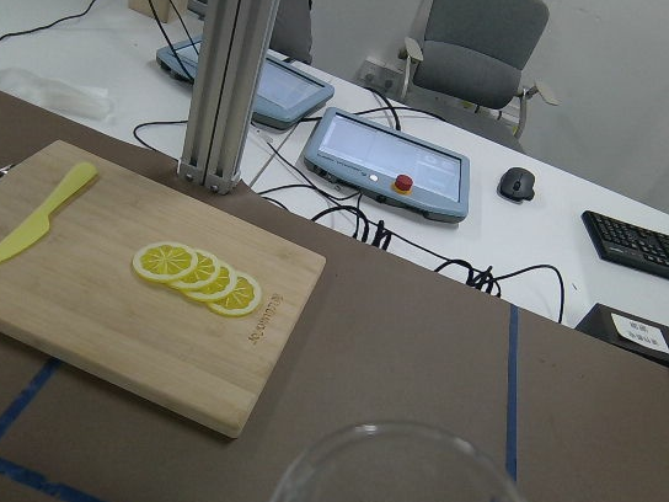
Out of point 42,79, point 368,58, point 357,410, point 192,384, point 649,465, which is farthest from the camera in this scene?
point 368,58

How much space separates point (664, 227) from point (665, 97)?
4.498ft

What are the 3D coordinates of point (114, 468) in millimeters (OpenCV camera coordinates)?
(-158, 157, 408)

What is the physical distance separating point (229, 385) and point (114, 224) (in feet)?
0.700

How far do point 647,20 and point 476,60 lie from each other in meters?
0.675

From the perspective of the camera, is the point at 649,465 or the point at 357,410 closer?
the point at 357,410

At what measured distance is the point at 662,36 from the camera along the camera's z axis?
219.4 centimetres

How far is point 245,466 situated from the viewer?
43.8 cm

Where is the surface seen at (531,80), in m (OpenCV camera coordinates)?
(0.829, -0.715, 2.398)

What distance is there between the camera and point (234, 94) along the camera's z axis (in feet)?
1.952

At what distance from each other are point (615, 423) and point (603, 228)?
60.8 centimetres

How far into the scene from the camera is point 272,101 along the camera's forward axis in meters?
1.058

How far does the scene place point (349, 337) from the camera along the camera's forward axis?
0.572m

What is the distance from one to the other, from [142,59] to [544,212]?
0.832 m

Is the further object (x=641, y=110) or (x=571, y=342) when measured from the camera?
(x=641, y=110)

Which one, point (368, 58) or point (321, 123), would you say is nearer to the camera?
point (321, 123)

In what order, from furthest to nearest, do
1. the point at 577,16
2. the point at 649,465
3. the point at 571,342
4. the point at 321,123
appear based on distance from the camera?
the point at 577,16 > the point at 321,123 > the point at 571,342 > the point at 649,465

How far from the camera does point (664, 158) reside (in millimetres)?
2443

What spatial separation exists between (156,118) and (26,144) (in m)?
0.334

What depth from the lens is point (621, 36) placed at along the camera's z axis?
2227 millimetres

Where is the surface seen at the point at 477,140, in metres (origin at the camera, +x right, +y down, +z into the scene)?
(0.323, -0.248, 1.287)

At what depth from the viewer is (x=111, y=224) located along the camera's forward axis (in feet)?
1.851

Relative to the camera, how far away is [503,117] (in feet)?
7.919
